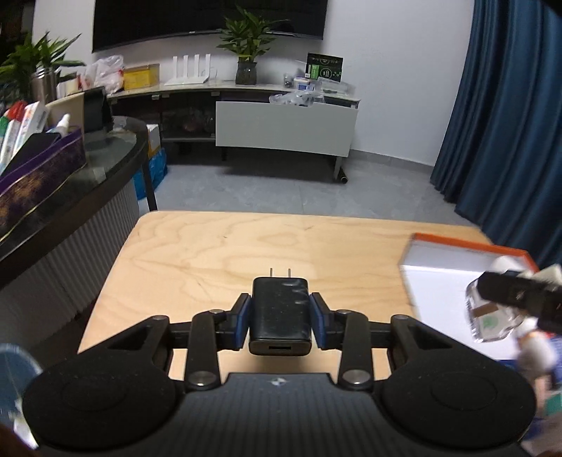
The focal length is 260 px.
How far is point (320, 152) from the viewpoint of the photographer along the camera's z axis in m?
1.104

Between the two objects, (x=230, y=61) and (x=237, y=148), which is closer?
(x=230, y=61)

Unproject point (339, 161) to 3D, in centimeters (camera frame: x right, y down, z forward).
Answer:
(28.8, -39.1, 124.7)

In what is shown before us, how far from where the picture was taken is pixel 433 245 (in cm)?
27.5

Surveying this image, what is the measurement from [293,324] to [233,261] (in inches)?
6.34

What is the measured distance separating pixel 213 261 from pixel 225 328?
7.16 inches

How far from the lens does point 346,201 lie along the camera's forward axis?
1178 millimetres

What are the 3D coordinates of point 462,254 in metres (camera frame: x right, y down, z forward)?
(0.232, 0.019, 0.278)

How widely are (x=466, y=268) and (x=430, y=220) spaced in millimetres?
1013

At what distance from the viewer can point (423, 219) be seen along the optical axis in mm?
1148

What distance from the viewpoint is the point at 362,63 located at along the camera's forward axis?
1.200m

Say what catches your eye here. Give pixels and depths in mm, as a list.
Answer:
- black charger (280, 316): 135 mm

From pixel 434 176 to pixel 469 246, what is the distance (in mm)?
1496

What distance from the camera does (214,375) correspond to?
2.44 inches

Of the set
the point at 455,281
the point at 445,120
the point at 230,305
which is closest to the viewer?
the point at 230,305

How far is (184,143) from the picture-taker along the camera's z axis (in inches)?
53.28

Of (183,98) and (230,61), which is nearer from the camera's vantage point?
(183,98)

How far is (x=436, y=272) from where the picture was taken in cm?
29.0
